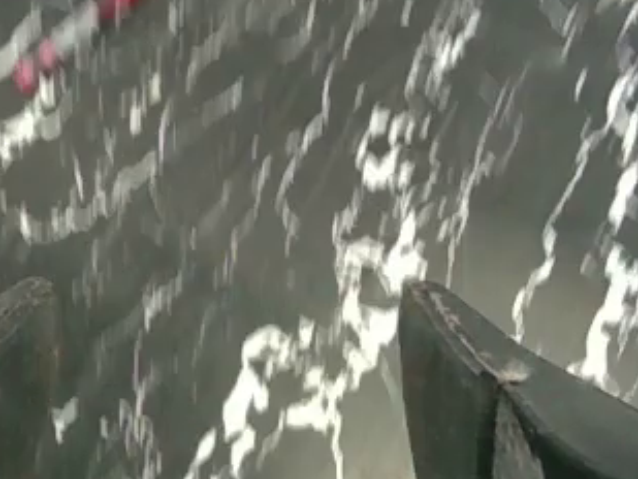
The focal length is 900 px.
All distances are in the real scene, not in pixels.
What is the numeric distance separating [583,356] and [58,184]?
0.282m

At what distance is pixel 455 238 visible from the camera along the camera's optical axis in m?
0.439

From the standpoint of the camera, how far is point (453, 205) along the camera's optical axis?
44.8 centimetres

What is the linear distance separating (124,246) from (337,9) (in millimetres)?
184

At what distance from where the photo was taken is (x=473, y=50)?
490 mm

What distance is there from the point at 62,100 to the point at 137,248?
0.362ft

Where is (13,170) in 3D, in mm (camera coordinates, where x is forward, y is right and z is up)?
(490, -171, 39)

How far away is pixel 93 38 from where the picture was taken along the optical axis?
52.3 cm

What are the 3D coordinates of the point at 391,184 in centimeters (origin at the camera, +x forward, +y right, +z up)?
(45.8, 3.6, 2.8)

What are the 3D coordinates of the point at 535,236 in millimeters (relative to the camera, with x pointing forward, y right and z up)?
(434, 103, 2)

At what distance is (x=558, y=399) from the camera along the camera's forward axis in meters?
0.095

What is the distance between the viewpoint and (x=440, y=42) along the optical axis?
494 mm

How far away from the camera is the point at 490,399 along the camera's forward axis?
94mm

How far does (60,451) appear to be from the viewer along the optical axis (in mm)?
420

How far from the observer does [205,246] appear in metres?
0.459

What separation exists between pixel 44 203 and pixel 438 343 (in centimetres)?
39.6
